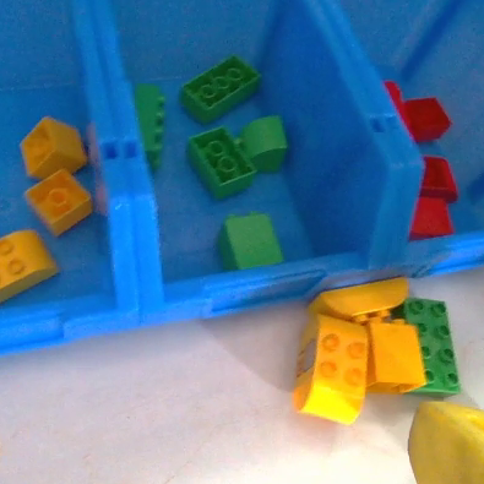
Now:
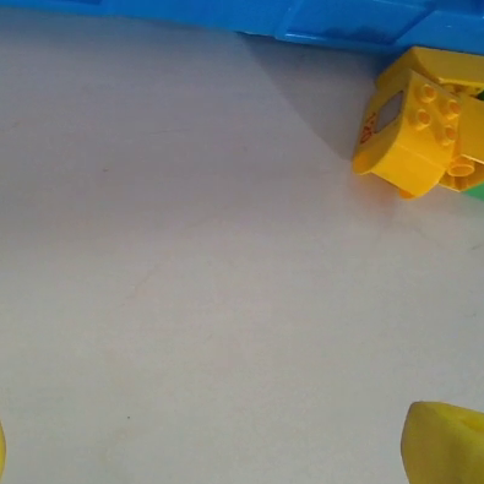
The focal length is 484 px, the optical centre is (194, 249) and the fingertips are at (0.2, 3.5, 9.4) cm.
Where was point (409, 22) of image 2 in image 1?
[311, 283]
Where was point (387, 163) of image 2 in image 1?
[313, 403]
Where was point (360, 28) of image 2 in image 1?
[271, 294]
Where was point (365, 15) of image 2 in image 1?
[270, 289]
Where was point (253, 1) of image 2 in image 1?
[174, 312]
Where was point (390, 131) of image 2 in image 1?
[308, 378]
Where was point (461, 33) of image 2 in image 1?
[358, 277]
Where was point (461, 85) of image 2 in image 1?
[372, 312]
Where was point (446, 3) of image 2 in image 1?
[335, 267]
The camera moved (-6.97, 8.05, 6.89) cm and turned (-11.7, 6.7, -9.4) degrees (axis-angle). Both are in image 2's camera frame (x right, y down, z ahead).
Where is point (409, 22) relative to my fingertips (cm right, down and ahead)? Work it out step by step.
Same point in image 1: (311, 283)
Lens distortion: small
Corrected for the turn = (311, 283) rotated by (11.7, -6.7, 9.4) degrees = (254, 198)
Disparity in y = 198 − 22 = 176 px
Pixels from centre = 198 − 249 = -51 px
Depth = (focal length × move down − pixels from centre × move ahead) ÷ disparity = (484 × 8.05 − (-51) × 6.89) ÷ 176 = (3896.2 − (-351.39)) ÷ 176 = 4247.59 ÷ 176 = 24.1 cm
Right of the camera ≈ 10.9 cm
Down from the camera ≈ -11.4 cm
Offset = (right, down, depth) − fingertips = (10.9, -11.4, 24.1) − (0.2, 3.5, 9.4) = (10.7, -14.9, 14.7) cm
Between the fingers? no
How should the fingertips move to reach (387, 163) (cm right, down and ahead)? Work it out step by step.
Same point in image 1: (313, 403)
Lens distortion: small
Corrected for the turn = (313, 403) rotated by (11.7, -6.7, 9.4) degrees = (233, 310)
Disparity in x = 233 − 387 = -154 px
Pixels from centre = 233 − 194 = 39 px
Depth = (focal length × move right − pixels from centre × move ahead) ÷ disparity = (484 × (-6.97) − 39 × 6.89) ÷ (-154) = (-3373.48 − 268.71) ÷ (-154) = -3642.19 ÷ (-154) = 23.7 cm
Right of the camera = (x − centre x) × depth ÷ focal length = (387 − 194) × 23.7 ÷ 484 = 9.5 cm
Down from the camera = (y − centre y) × depth ÷ focal length = (163 − 249) × 23.7 ÷ 484 = -4.2 cm
Offset = (right, down, depth) − fingertips = (9.5, -4.2, 23.7) − (0.2, 3.5, 9.4) = (9.3, -7.7, 14.3) cm
Between the fingers? no
